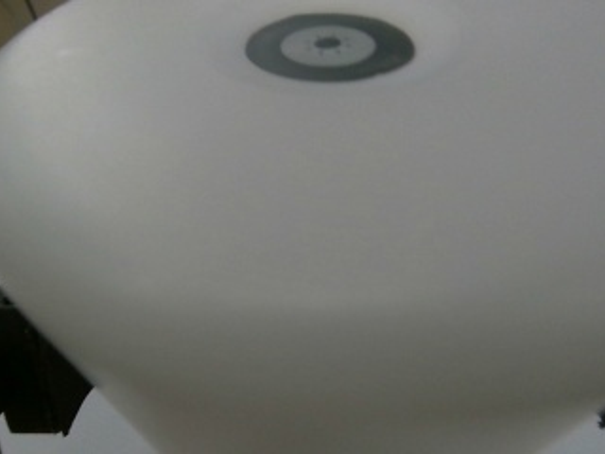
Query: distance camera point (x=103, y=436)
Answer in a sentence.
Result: Point (x=103, y=436) sits about 133 mm away.
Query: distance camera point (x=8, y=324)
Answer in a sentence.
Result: Point (x=8, y=324) sits about 55 mm away.
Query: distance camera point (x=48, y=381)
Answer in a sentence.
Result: Point (x=48, y=381) sits about 58 mm away.
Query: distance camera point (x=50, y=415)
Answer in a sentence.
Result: Point (x=50, y=415) sits about 59 mm away.
